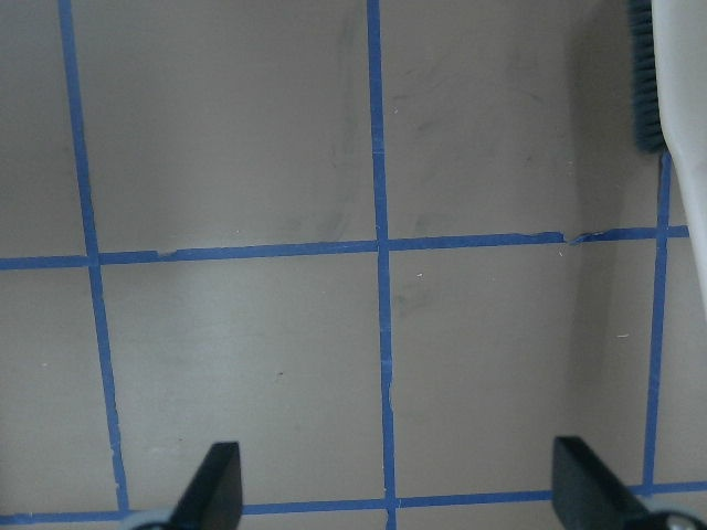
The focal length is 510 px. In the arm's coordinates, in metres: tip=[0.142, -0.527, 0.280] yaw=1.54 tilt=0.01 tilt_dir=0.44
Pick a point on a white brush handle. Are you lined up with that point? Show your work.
White brush handle: pixel (678, 19)
Going straight down, the gripper lands at: (370, 300)
Gap right in the picture ≈ 0.219 m
Gap up in the picture ≈ 0.209 m
Picture right, in the arm's axes = (cos(yaw), sin(yaw)) = (cos(1.54), sin(1.54)) = (0.031, 1.000)
Picture up, in the arm's axes = (-sin(yaw), cos(yaw)) = (-1.000, 0.031)
Move = gap right × picture right + gap up × picture up = 0.219 × (0.031, 1.000) + 0.209 × (-1.000, 0.031) = (-0.202, 0.225) m
Goal = tip + move = (0.142, -0.527) + (-0.202, 0.225) = (-0.060, -0.302) m
Length of the move = √((-0.202)² + 0.225²) = 0.302 m
Lined up (within 0.02 m)? 0.302 ≥ 0.02, so no
